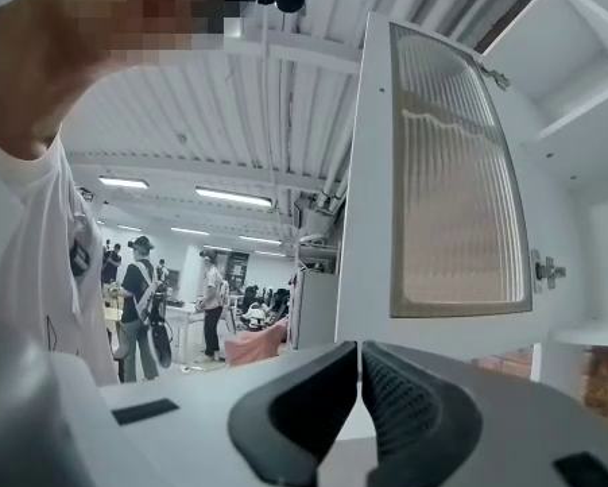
- Range to the door at (456,169)? Use a full sentence.
- The door at (456,169) lies at roughly 0.20 meters from the camera.
- I'm checking: the spot at pixel (171,188) further than 2 meters from the camera? (Y/N)
- Y
- Estimate depth: the spot at pixel (347,145). Use a full sentence.
- In this image, the depth of the spot at pixel (347,145) is roughly 1.60 meters.
- Order the spot at pixel (260,198) and the spot at pixel (229,77) by distance to the camera: which is closest? Use a full sentence.
- The nearer to the camera, of the spot at pixel (260,198) and the spot at pixel (229,77), is the spot at pixel (229,77).
- If you measured from the camera, would the spot at pixel (277,78) or the spot at pixel (200,198) be closer? Use a full sentence.
- Of the spot at pixel (277,78) and the spot at pixel (200,198), the lower depth value goes to the spot at pixel (277,78).
- How far away from the viewer does the spot at pixel (351,119) sit? Use a full sentence.
- The range from the camera to the spot at pixel (351,119) is 1.32 meters.
- Not the pixel distance, the real one: how far is the spot at pixel (171,188) from the door at (456,169)? Use a full sentence.
- Measured point to point, the spot at pixel (171,188) and the door at (456,169) are 4.32 meters apart.
